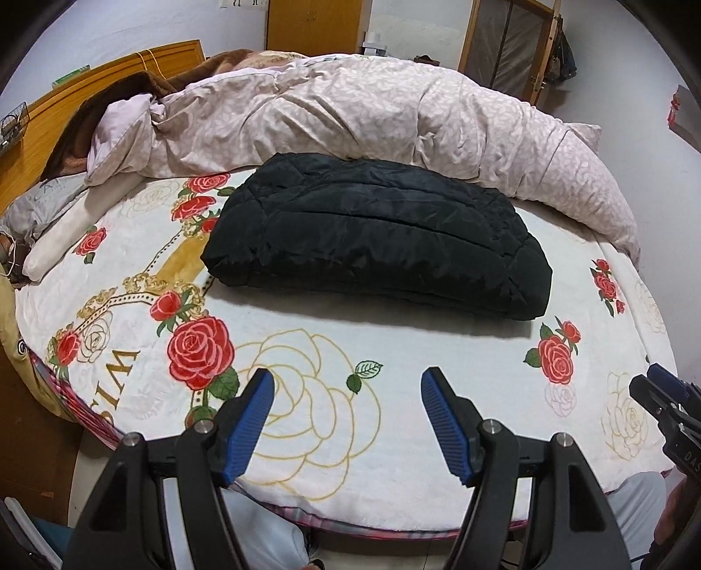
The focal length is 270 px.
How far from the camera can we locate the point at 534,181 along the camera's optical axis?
1.800ft

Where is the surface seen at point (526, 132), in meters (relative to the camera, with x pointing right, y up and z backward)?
(0.453, 0.402, -0.504)

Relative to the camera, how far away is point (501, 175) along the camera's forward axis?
0.568m

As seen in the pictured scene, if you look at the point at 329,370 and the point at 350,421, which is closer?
the point at 350,421

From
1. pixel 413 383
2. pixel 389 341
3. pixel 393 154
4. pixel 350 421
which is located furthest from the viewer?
pixel 393 154

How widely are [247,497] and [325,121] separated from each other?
67.5cm

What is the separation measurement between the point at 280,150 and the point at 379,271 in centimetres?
44.8

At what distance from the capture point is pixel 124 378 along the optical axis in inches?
9.45

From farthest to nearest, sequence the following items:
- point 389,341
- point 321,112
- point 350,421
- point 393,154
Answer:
point 393,154, point 321,112, point 389,341, point 350,421

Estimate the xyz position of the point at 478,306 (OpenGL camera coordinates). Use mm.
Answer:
(167, -26, -325)

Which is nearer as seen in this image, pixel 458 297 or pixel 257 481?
pixel 257 481

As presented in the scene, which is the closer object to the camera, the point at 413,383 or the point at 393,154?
the point at 413,383

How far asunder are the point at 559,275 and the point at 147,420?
2.480 ft

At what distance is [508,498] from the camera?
0.043 m

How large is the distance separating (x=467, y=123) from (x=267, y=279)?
1.986ft

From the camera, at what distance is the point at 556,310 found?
39.7 centimetres

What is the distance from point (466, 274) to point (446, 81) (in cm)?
63.1

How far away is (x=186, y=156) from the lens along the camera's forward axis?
20.68 inches

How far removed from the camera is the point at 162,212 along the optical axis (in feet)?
1.507

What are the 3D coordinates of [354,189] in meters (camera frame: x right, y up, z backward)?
(0.005, 0.127, -0.346)

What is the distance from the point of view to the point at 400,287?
0.313 metres

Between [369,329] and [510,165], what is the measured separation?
0.563 m

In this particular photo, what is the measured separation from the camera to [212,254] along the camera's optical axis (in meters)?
0.312
